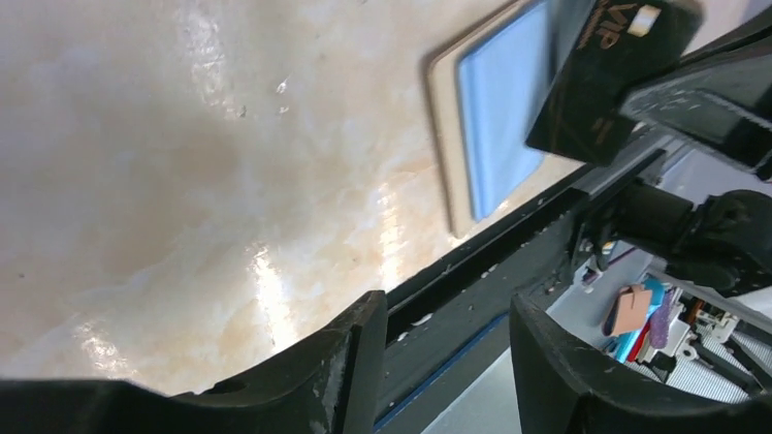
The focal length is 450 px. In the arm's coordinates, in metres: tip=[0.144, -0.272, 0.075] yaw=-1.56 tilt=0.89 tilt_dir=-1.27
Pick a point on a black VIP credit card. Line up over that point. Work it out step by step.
Black VIP credit card: at (636, 35)
Going straight down, the gripper lands at: (331, 237)
Error right in the image: about 0.145 m
Error up in the image: about 0.061 m
Image right, in the arm's axes = (cos(yaw), sin(yaw)) = (cos(-1.56), sin(-1.56)) = (0.011, -1.000)
Image up, in the arm's axes = (-sin(yaw), cos(yaw)) = (1.000, 0.011)
Move = error right * image right + error up * image up = 0.145 * (0.011, -1.000) + 0.061 * (1.000, 0.011) = (0.063, -0.144) m
Goal = tip + move = (0.144, -0.272) + (0.063, -0.144) = (0.207, -0.416) m
Distance to move = sqrt(0.063^2 + (-0.144)^2) = 0.157 m
Lined up already (within 0.02 m)? 0.157 >= 0.02, so no
